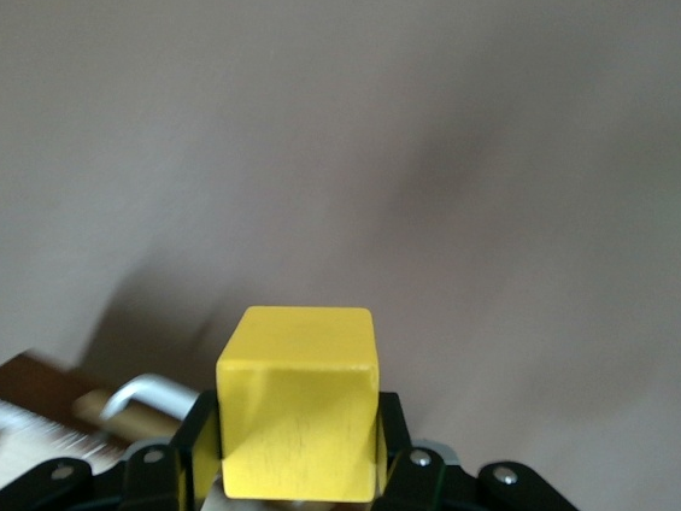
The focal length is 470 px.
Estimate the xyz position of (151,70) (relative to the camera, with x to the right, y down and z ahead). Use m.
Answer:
(-0.175, -0.172, 0.424)

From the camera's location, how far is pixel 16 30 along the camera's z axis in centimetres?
40.5

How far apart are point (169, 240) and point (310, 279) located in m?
0.145

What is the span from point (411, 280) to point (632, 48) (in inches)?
12.91

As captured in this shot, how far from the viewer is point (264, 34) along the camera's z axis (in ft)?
1.412

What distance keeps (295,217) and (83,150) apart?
8.23 inches

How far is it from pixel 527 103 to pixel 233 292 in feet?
1.168

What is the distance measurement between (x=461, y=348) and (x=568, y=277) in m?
0.142

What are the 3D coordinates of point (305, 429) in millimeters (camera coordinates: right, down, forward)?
(-11, 53, 142)

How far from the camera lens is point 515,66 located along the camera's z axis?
0.465m

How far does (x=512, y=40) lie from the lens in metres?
0.459

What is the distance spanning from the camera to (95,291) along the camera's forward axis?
0.456 meters

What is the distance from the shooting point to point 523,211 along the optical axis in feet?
1.624

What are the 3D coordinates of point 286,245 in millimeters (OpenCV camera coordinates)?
(-55, -10, 471)

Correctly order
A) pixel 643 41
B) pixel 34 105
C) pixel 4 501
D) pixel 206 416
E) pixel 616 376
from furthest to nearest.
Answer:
pixel 616 376, pixel 643 41, pixel 34 105, pixel 206 416, pixel 4 501

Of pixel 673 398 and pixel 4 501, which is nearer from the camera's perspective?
pixel 4 501

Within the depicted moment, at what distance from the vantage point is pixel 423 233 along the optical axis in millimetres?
486

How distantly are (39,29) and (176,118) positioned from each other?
139mm

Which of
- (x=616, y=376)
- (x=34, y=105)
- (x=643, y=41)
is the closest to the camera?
(x=34, y=105)

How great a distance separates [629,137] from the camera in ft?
1.619

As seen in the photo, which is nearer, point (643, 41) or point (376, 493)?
point (376, 493)

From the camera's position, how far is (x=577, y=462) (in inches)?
22.18

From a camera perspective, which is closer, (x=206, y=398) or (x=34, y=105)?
(x=206, y=398)
